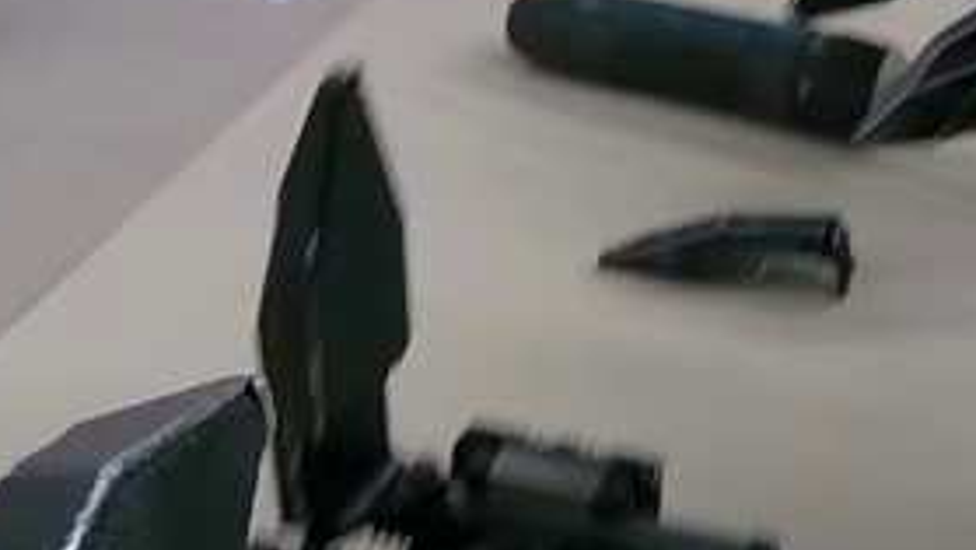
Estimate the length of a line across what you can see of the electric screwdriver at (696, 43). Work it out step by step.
True span: about 3.9 cm
Edge pixels: (682, 107), (705, 8)
Apparent span = sqrt((705 - 682)^2 + (107 - 8)^2) = 102 px
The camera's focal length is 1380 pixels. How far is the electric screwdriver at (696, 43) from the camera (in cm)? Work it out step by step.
Depth = focal length * true span / apparent span = 1380 * 3.9 / 102 = 52.8 cm
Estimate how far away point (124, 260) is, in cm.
42.9
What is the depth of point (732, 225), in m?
0.415
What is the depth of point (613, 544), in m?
0.215
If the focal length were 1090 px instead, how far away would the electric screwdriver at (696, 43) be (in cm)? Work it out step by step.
Depth = focal length * true span / apparent span = 1090 * 3.9 / 102 = 41.7 cm
